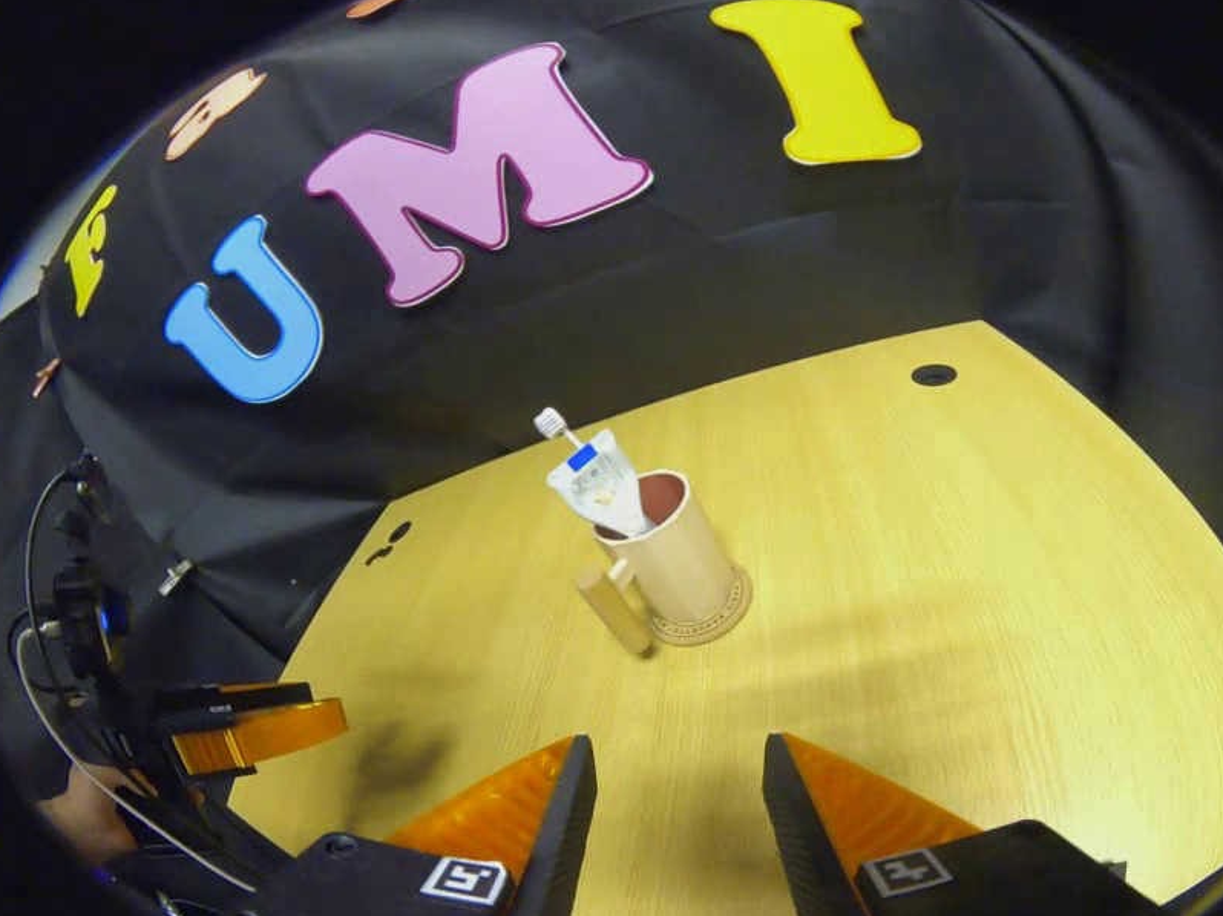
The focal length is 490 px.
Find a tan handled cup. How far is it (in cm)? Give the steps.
Pixel: (696, 588)
Opposite edges: (593, 610), (714, 534)
Apparent span = √((714 - 593)² + (610 - 534)²) = 143 px
Actual span ≈ 10.0 cm
Depth = focal length · actual span / apparent span = 490 · 10.0 / 143 = 34.3 cm
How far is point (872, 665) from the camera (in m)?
0.280
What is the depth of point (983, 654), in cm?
24.7
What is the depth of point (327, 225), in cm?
39.1
